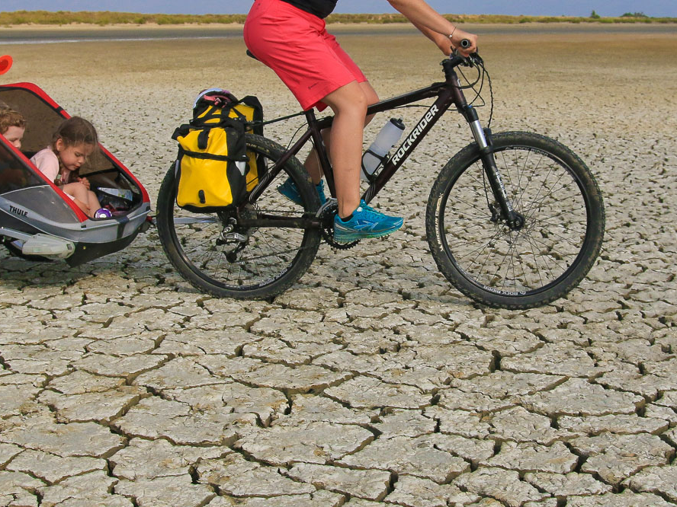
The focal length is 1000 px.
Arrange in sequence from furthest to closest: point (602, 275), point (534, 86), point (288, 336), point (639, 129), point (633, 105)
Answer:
point (534, 86) > point (633, 105) > point (639, 129) > point (602, 275) > point (288, 336)

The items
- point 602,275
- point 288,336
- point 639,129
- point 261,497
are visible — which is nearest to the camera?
point 261,497

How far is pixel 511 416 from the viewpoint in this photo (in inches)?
135

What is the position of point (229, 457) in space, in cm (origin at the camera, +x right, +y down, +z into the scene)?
(-33, 63, 314)

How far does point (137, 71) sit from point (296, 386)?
1766 centimetres

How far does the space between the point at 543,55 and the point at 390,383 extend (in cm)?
2373

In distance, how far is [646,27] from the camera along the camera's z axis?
55.9m

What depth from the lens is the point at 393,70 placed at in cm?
2105

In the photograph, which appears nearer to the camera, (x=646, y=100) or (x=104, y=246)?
(x=104, y=246)

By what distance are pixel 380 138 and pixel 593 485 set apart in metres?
2.02

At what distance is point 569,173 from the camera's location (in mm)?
4276

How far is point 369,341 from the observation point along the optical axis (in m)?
4.21

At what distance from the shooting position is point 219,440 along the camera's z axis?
327 cm

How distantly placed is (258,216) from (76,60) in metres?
20.6

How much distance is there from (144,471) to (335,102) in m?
1.89

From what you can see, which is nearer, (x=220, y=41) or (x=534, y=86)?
(x=534, y=86)

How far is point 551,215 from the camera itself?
14.7 ft

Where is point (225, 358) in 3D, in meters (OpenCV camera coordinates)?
(-0.44, 0.41, 4.00)

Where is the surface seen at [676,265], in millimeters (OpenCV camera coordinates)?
(1851, 65, 5405)

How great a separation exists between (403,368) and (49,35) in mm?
38923

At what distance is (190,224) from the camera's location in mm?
4779

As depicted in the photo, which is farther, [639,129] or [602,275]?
[639,129]

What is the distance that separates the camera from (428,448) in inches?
126
